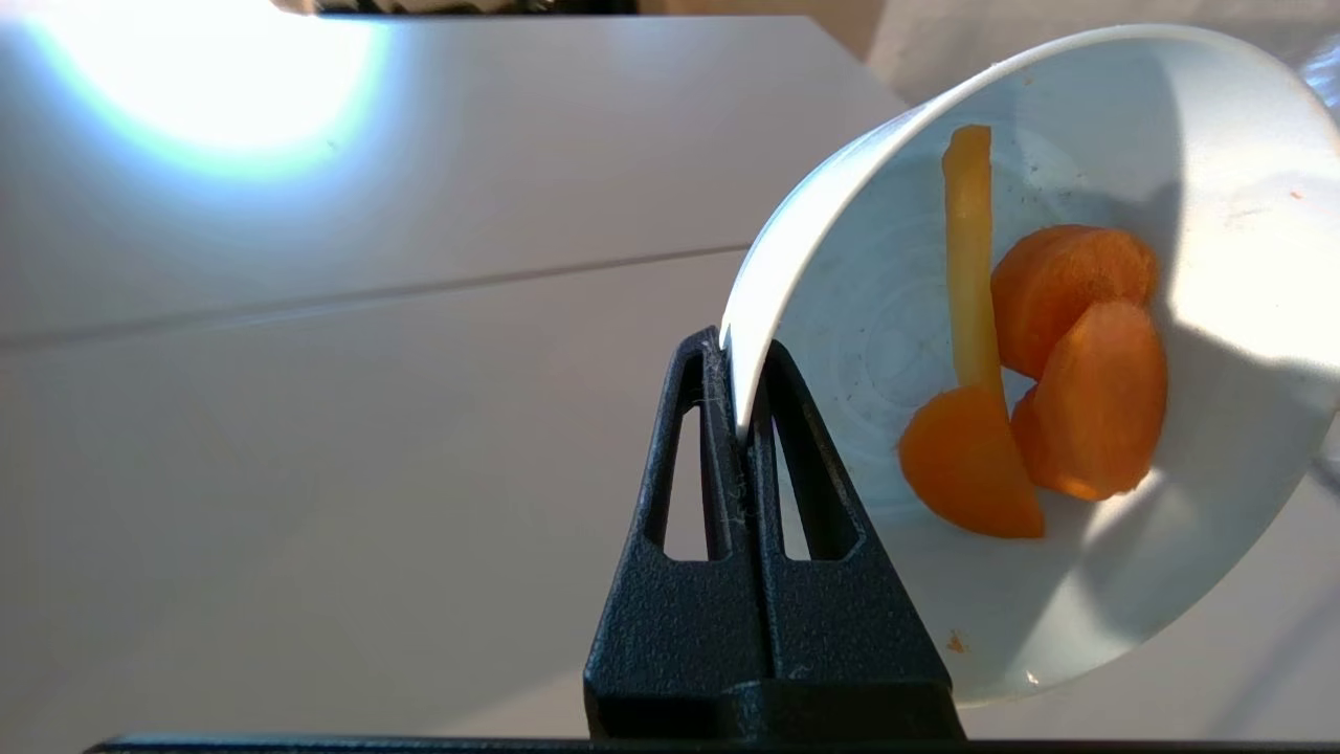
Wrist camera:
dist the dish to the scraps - 50 millimeters
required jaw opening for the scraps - 32 millimeters
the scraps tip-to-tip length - 50 millimeters
